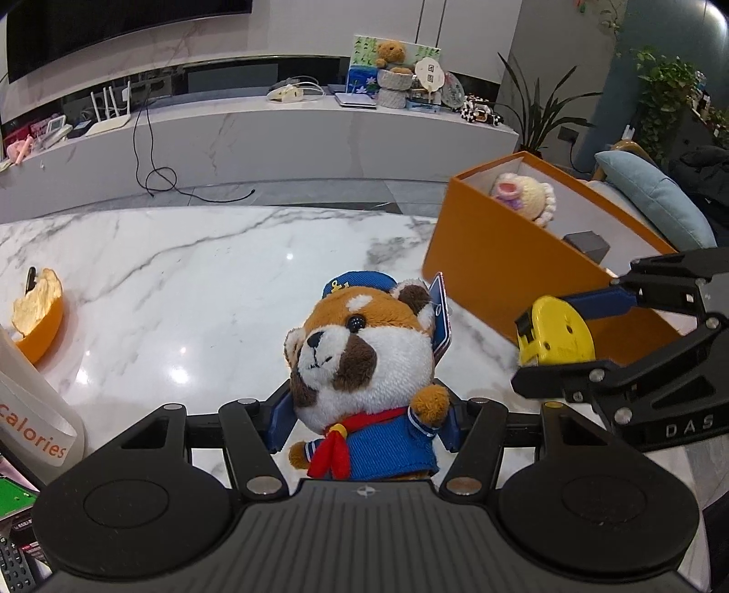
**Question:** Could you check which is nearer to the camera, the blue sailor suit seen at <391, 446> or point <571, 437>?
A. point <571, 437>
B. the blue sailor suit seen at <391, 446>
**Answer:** A. point <571, 437>

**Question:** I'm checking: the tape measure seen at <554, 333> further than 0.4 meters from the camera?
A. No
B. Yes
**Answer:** A. No

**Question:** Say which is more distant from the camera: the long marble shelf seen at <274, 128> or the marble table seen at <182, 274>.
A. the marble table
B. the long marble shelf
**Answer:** B. the long marble shelf

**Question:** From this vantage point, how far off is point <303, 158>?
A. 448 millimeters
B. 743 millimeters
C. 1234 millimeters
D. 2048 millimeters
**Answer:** C. 1234 millimeters

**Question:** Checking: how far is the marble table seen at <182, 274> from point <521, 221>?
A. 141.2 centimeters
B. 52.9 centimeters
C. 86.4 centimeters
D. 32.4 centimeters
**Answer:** D. 32.4 centimeters

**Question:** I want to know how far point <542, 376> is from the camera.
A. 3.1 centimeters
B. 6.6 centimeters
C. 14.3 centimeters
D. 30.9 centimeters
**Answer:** C. 14.3 centimeters

